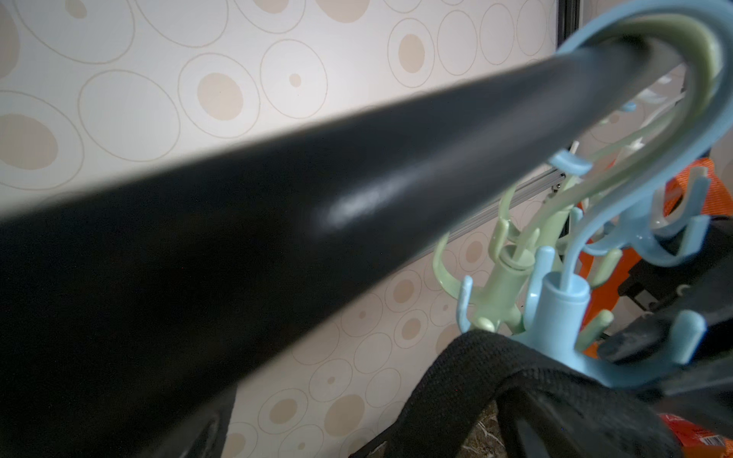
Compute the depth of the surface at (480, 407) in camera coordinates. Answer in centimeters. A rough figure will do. About 9 centimeters.
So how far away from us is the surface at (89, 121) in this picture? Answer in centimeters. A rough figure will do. 32 centimeters.
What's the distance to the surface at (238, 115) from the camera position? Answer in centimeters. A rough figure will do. Approximately 38 centimeters.
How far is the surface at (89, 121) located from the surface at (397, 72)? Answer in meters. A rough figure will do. Somewhere around 0.45 meters.
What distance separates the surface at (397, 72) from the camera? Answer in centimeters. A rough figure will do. Approximately 47 centimeters.
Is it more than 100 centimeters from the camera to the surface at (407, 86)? no
